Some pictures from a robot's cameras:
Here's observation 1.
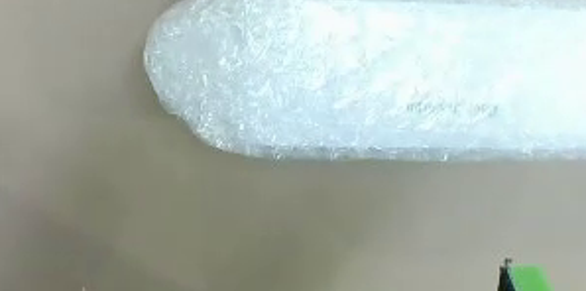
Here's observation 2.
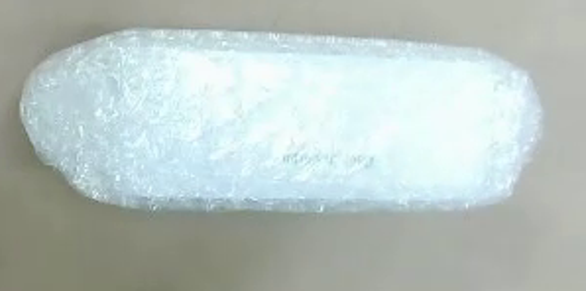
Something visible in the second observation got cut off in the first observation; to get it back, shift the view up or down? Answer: Up.
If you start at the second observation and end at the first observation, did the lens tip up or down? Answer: Down.
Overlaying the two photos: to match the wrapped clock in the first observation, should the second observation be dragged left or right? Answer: Right.
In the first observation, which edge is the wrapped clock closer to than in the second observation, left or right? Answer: Right.
